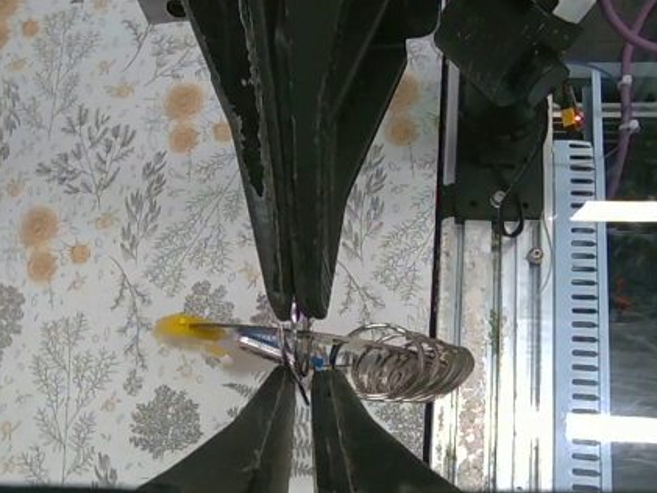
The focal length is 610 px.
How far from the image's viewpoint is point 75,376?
50.9cm

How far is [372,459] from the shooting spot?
3.37 inches

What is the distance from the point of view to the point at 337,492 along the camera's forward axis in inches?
2.88

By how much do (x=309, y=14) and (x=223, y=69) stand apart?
18mm

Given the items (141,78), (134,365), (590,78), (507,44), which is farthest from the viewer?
(141,78)

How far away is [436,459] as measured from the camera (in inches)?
17.55

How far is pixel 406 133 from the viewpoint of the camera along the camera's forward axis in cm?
54.9

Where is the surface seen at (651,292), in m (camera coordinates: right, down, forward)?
(0.248, 0.036, 0.468)

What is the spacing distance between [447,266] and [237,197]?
0.636ft

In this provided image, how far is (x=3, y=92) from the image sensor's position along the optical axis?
2.077 ft

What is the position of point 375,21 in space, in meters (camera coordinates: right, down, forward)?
(0.010, -0.049, 0.137)

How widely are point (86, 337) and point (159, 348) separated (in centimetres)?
7.0

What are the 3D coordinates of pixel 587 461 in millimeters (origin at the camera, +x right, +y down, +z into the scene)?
(188, 156, 430)

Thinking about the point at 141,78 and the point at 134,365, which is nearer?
the point at 134,365

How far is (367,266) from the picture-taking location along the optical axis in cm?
50.9

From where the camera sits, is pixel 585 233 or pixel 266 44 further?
pixel 585 233

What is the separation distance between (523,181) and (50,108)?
461 mm

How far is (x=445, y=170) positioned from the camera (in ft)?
1.74

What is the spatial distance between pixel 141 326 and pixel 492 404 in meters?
0.30

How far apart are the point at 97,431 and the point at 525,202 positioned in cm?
40.0

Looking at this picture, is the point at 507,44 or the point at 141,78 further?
the point at 141,78

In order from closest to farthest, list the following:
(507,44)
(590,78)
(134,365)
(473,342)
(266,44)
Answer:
(266,44)
(507,44)
(473,342)
(134,365)
(590,78)

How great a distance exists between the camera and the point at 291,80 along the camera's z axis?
11.1 cm
